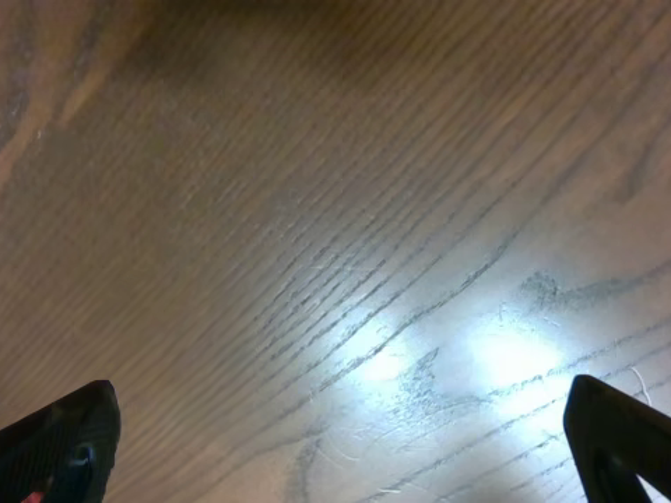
the spot at (70, 336) depth (from camera) - 217 mm.
the spot at (463, 464) z-depth - 227 mm.
the spot at (456, 477) distance to camera - 230 mm.
measured depth of the spot at (313, 340) - 209 mm.
